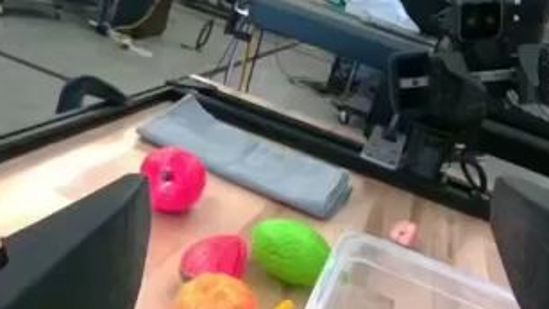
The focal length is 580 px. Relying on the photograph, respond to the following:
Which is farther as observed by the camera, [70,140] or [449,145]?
[449,145]

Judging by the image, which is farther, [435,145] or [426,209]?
[435,145]

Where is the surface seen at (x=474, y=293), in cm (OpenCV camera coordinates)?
(14.3, 9.8, 42.3)

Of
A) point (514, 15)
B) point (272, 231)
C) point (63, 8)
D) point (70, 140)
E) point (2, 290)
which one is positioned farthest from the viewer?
point (63, 8)

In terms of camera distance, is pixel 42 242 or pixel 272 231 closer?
pixel 42 242

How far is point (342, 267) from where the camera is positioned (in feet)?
1.332

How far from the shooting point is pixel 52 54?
9.275ft

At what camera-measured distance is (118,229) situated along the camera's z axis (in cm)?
8.9

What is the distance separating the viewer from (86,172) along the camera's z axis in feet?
1.473

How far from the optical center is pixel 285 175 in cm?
53.0

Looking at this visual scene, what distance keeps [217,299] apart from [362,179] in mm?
316

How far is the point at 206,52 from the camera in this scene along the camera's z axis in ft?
11.627

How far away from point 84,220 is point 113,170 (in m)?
0.394

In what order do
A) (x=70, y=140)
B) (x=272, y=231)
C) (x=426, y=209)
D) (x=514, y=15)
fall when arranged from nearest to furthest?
(x=272, y=231)
(x=70, y=140)
(x=514, y=15)
(x=426, y=209)

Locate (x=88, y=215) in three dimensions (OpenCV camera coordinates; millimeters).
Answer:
(-27, 9, 86)

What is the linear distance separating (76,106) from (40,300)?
55.0 centimetres

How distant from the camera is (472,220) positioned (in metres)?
0.591

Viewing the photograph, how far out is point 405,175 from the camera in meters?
0.642

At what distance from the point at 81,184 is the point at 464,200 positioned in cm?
39.7

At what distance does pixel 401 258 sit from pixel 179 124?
0.251 m

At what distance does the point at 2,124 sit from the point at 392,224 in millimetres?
1901

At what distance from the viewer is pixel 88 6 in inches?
142.25

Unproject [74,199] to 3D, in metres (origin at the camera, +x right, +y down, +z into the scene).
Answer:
(-0.143, 0.031, 0.416)
